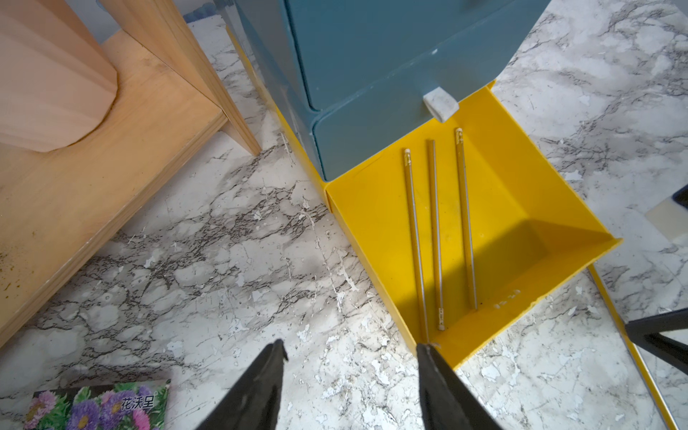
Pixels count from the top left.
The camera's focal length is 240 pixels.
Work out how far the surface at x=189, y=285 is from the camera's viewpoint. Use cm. 24.9
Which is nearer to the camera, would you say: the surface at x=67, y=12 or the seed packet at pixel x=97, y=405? surface at x=67, y=12
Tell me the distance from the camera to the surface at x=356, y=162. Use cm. 19.3
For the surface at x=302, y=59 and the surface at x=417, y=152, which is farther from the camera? surface at x=417, y=152
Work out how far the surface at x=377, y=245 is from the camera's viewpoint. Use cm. 25.6
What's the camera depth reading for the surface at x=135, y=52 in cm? 23.1
